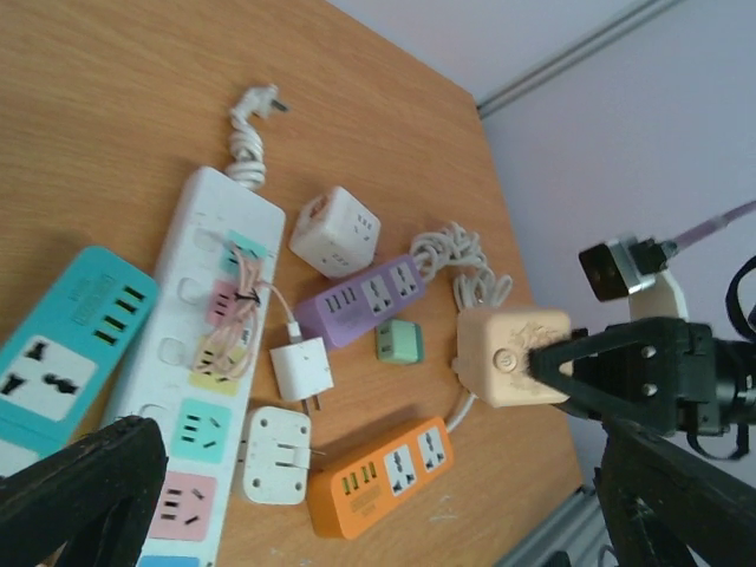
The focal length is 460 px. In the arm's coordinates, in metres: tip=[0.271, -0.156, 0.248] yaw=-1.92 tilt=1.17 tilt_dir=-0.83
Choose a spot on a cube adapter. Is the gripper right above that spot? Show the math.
Cube adapter: at (502, 352)
Spot straight below the gripper: (43, 492)
Gap right in the picture: about 0.158 m
Gap up in the picture: about 0.076 m
Picture right, in the arm's axes = (cos(yaw), sin(yaw)) = (cos(-1.92), sin(-1.92)) = (-0.342, -0.940)
Picture up, in the arm's axes = (-sin(yaw), cos(yaw)) = (0.940, -0.342)
Move = gap right * picture right + gap up * picture up = 0.158 * (-0.342, -0.940) + 0.076 * (0.940, -0.342) = (0.017, -0.175) m
New position = tip + move = (0.271, -0.156) + (0.017, -0.175) = (0.288, -0.331) m
Distance to move = sqrt(0.017^2 + (-0.175)^2) = 0.176 m
Lined up (within 0.02 m)? 0.176 >= 0.02, so no
